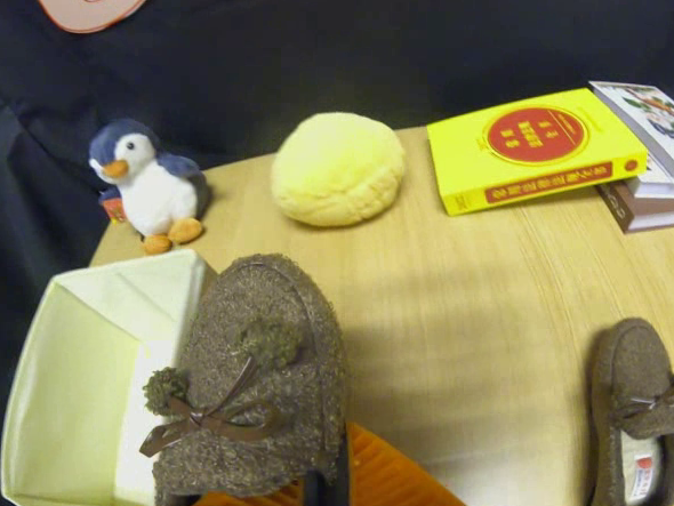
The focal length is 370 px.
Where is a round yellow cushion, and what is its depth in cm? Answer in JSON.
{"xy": [340, 157], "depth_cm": 38.9}
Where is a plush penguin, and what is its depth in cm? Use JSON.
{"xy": [158, 179], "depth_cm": 46.8}
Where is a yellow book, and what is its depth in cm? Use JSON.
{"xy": [518, 151], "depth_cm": 39.0}
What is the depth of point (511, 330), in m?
0.326
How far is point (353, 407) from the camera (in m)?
0.331
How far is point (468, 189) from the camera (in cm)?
39.3
